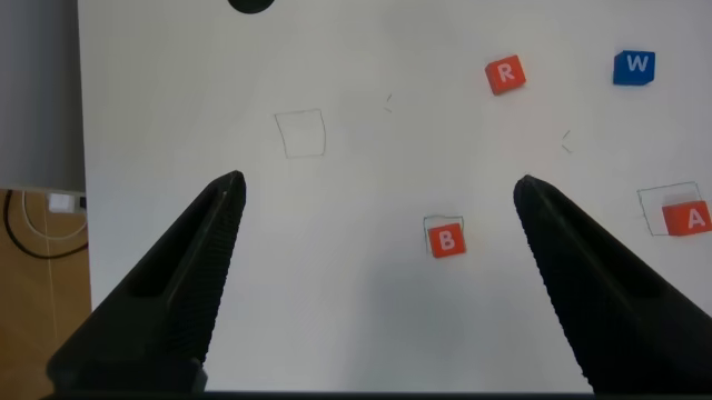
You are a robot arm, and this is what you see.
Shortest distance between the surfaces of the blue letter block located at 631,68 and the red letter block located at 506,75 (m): 0.091 m
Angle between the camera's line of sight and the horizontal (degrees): 86°
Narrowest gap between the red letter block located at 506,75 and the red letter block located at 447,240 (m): 0.135 m
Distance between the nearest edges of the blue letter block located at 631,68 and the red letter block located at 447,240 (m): 0.214 m
